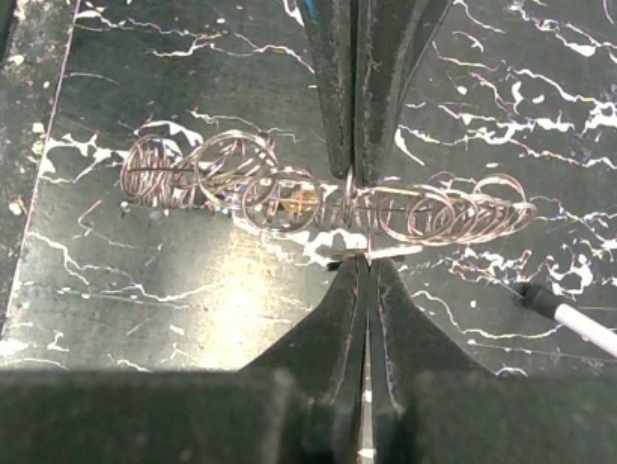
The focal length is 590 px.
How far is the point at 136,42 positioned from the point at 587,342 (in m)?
0.388

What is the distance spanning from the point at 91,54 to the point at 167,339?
0.174 m

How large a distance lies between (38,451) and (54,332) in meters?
0.344

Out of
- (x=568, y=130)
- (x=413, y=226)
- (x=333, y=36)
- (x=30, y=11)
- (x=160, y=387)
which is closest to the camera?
(x=160, y=387)

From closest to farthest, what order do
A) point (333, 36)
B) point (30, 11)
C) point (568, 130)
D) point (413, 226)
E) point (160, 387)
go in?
point (160, 387) → point (333, 36) → point (30, 11) → point (413, 226) → point (568, 130)

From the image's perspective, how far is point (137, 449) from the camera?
1.29 inches

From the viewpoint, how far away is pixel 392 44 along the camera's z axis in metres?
0.118

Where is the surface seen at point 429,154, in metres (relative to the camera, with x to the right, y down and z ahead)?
(0.086, -0.055, 0.411)

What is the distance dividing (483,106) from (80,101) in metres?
0.272

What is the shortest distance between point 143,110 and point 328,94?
0.842 ft

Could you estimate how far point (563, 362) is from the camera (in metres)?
0.438

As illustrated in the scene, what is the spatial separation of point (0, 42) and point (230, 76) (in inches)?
5.11

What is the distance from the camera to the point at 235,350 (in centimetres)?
37.5

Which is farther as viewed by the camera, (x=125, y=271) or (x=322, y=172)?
(x=322, y=172)

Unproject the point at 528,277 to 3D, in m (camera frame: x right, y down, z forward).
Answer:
(0.166, 0.035, 0.432)

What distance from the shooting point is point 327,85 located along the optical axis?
0.130 meters

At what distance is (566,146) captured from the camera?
443 millimetres

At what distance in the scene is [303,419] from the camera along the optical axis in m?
0.044

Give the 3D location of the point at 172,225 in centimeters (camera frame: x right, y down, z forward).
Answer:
(-8.1, -0.5, 36.7)

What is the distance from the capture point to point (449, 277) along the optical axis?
16.31 inches

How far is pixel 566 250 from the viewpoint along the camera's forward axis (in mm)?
441

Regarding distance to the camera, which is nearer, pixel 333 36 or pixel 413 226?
pixel 333 36

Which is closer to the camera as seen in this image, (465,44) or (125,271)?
(125,271)
